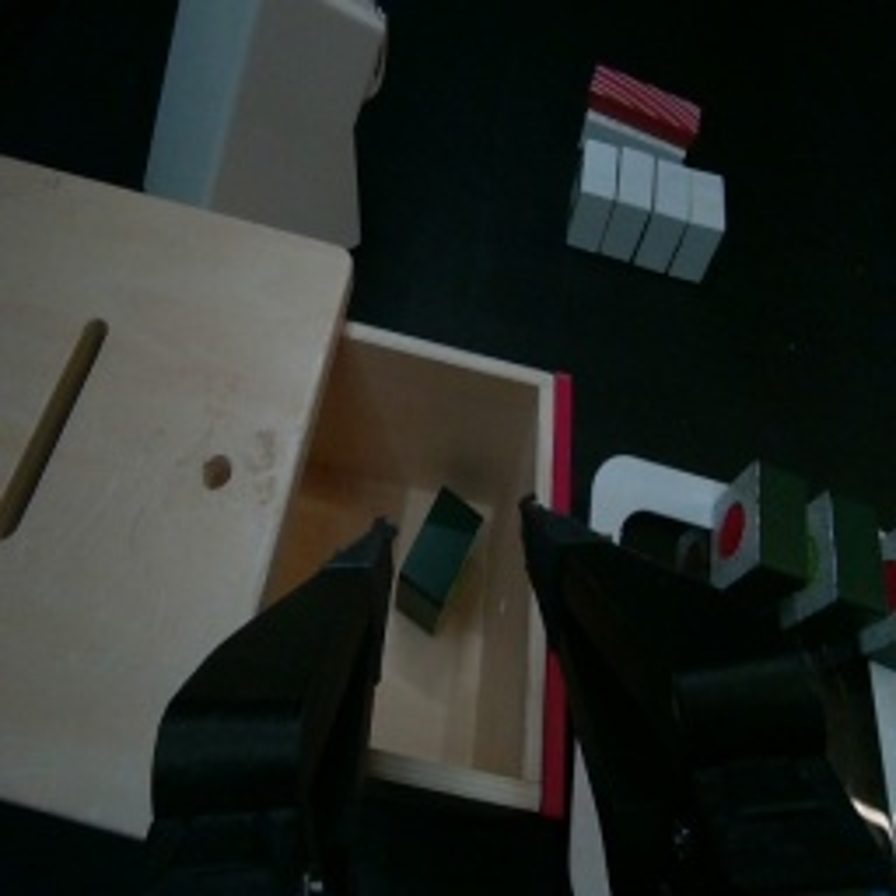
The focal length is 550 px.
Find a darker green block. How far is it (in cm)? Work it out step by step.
Pixel: (435, 561)
Endpoints: (409, 549), (460, 572)
Span in pixels = sqrt((460 - 409)^2 + (572 - 549)^2) = 56 px
Actual span: about 2.2 cm
Depth = focal length * actual span / span in pixels = 550 * 2.2 / 56 = 21.6 cm
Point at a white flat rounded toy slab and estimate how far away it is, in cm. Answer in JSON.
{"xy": [635, 491], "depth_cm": 25.7}
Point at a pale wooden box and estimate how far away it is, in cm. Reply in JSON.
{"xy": [176, 386], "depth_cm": 16.7}
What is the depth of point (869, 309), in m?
0.361
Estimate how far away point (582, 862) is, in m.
0.209
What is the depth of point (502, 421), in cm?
21.6
